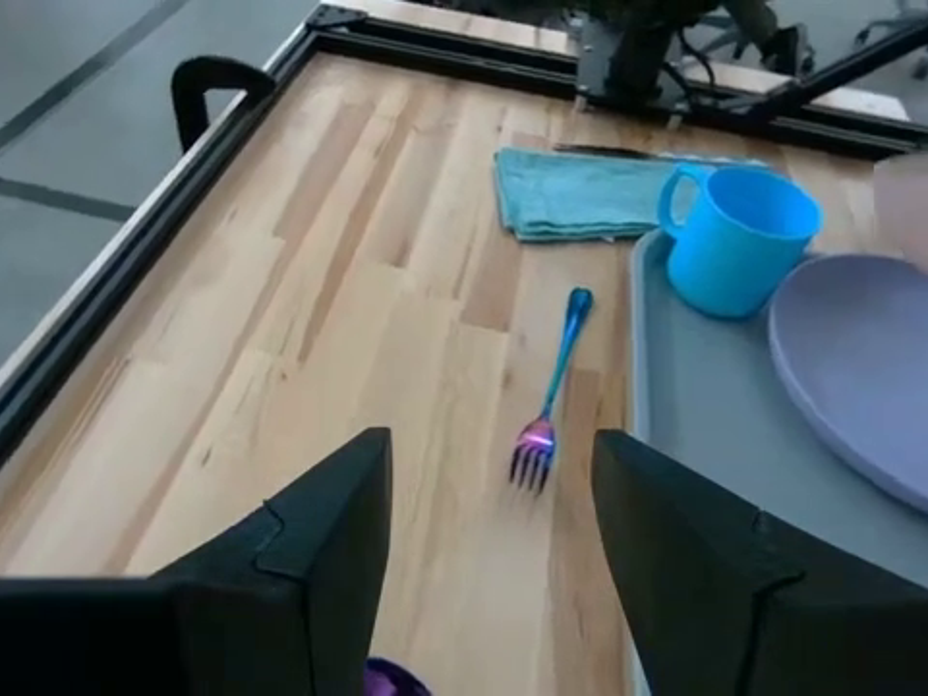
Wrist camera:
I need to move sideways to line up with the blue cup at pixel x=747, y=231, and the move is 20 centimetres to the right.
